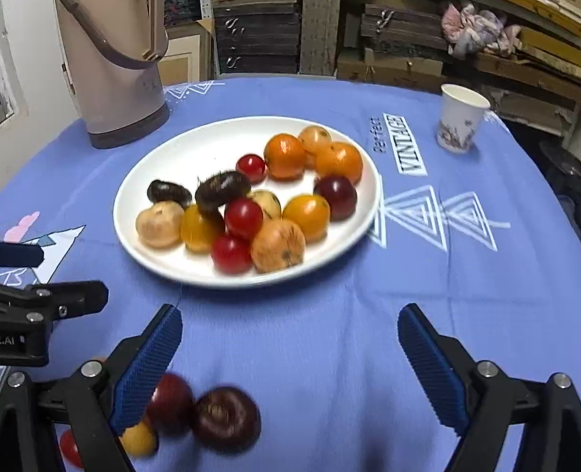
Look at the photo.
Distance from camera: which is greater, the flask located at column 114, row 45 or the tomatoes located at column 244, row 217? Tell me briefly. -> It would be the flask.
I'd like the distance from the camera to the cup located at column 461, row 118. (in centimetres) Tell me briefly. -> Approximately 32.8 centimetres.
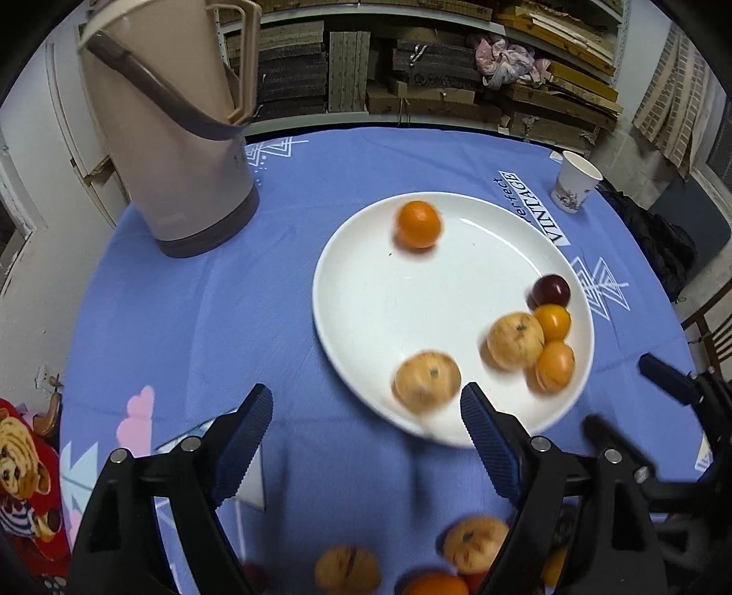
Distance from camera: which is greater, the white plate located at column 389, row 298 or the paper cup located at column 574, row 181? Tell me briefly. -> It would be the paper cup.
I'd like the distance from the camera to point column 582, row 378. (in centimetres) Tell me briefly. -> Approximately 17.6 centimetres.
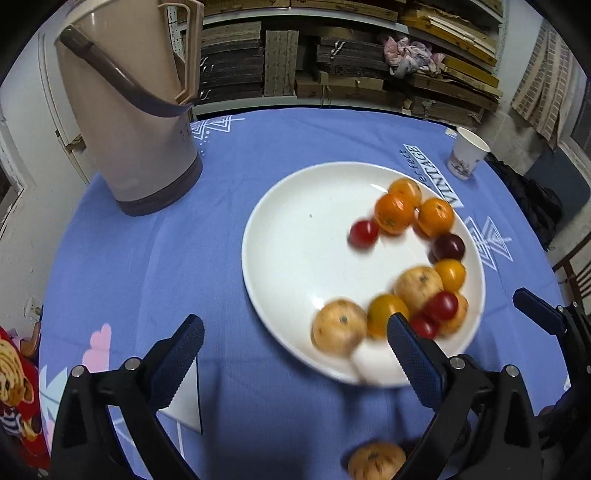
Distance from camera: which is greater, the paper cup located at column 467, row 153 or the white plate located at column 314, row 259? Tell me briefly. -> It would be the paper cup.
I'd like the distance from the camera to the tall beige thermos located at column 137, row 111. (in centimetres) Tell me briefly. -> Approximately 16.1 centimetres.
